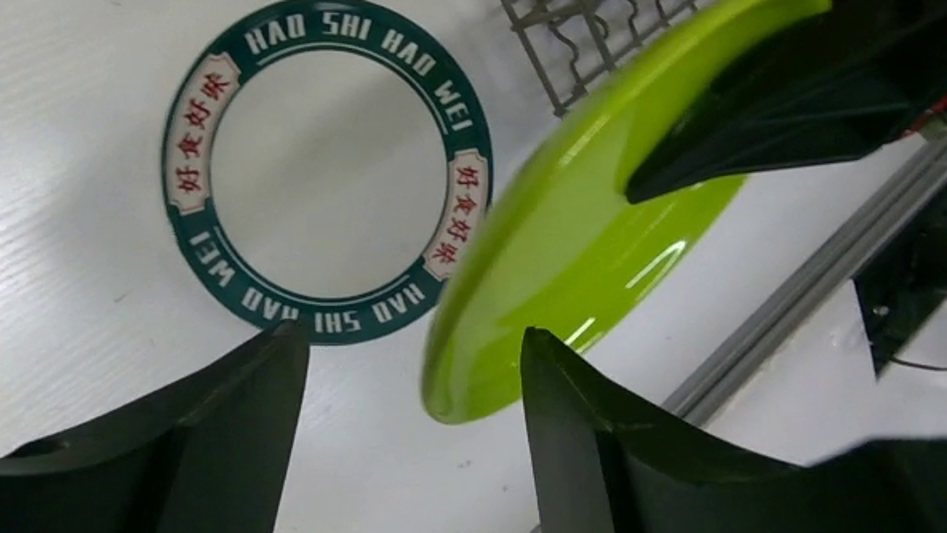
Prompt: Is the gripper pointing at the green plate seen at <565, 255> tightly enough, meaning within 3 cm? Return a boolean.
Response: False

